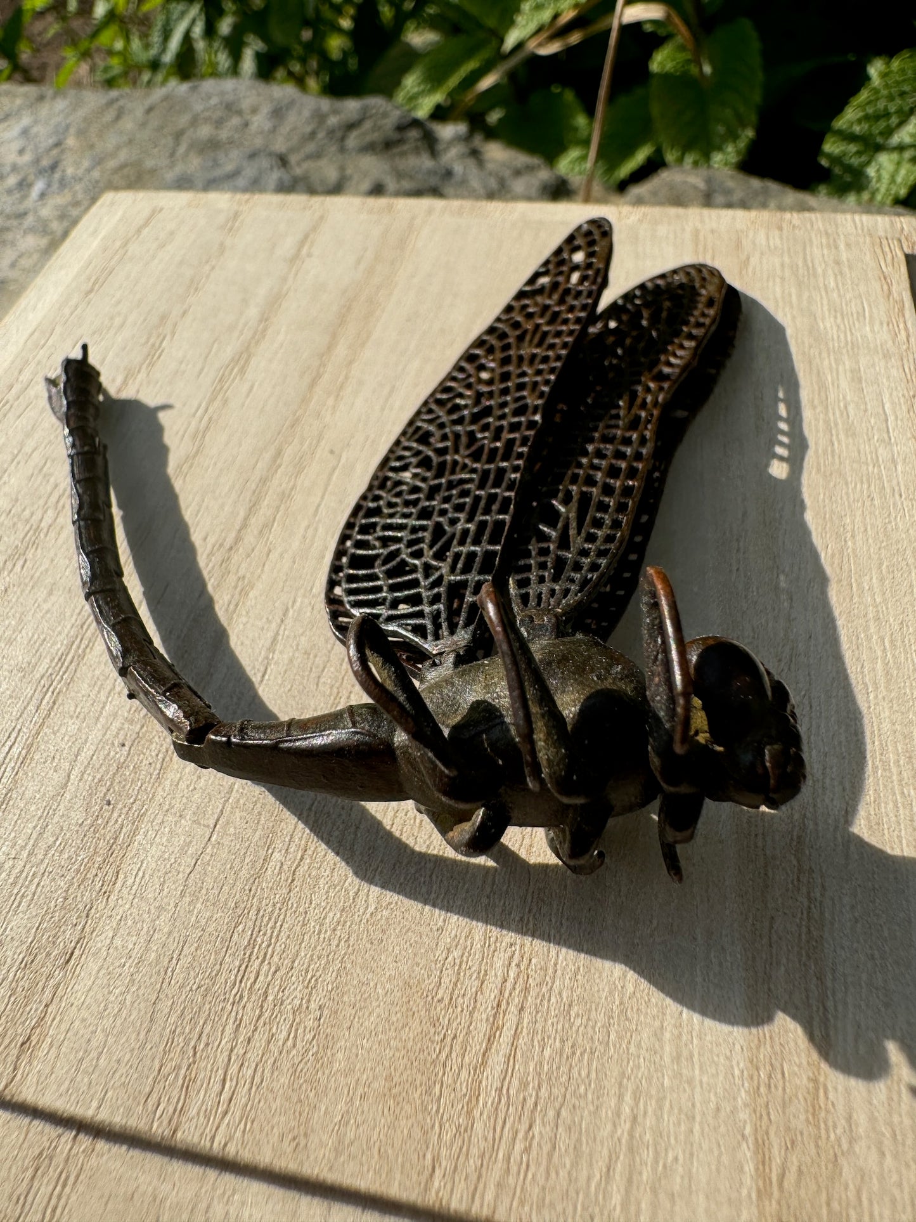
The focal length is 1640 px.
[request] Could you figure out which of point (245, 46) and the green leaf at (707, 98) is farther away?
[reply] Point (245, 46) is more distant.
[request] How far away does point (107, 1040) sit from the point where this was shot? Report lengths in mm.
[reply] Maybe 230 millimetres.
[request] i need the depth for point (501, 907)
Report lengths in mm.
[reply] 238 millimetres from the camera.
[request] How far from the camera would you say point (63, 759) is? Report lengths in mm.
[reply] It's about 263 millimetres away.
[request] Not the pixel distance, the real one: how far is point (501, 907) from the green leaf at (707, 98)? Report lengths in mm.
[reply] That's roughly 260 millimetres.
